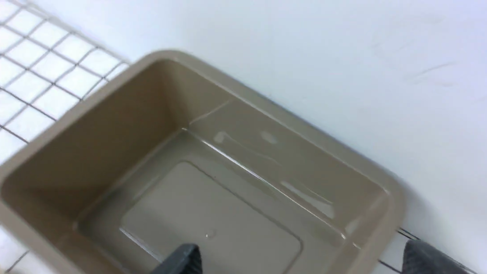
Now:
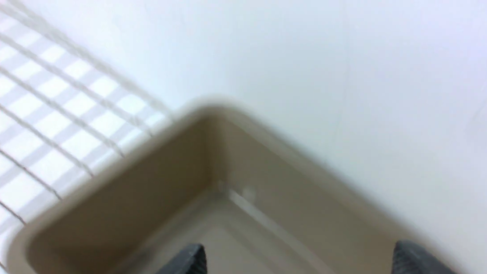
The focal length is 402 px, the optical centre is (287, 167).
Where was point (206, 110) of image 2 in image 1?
[157, 54]
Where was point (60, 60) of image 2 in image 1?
[26, 20]
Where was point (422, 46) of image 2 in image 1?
out of view
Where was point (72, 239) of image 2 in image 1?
[44, 179]
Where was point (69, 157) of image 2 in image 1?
[43, 111]
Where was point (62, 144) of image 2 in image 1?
[35, 99]
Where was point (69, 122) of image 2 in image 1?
[39, 78]
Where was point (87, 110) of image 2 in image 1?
[55, 66]
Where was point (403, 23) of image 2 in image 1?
out of view
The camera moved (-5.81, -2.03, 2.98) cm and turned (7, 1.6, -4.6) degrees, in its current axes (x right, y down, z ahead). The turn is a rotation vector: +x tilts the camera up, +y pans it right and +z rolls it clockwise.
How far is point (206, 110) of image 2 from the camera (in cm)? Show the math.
In image 1: (157, 54)
Lens distortion: small
Without the rotation = (157, 54) rotated by (-7, -1.6, 4.6) degrees = (156, 94)
Parallax in x = 156 - 206 = -50 px
Pixels from centre = 156 - 287 = -131 px
Depth = (focal length * move right - pixels from centre * move ahead) / parallax = (402 * (-5.81) - (-131) * 2.98) / (-50) = (-2335.62 - (-390.38)) / (-50) = -1945.24 / (-50) = 38.9 cm
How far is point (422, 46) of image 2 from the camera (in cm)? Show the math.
In image 1: out of view, so can't triangulate
Estimated depth ≈ 24.6 cm
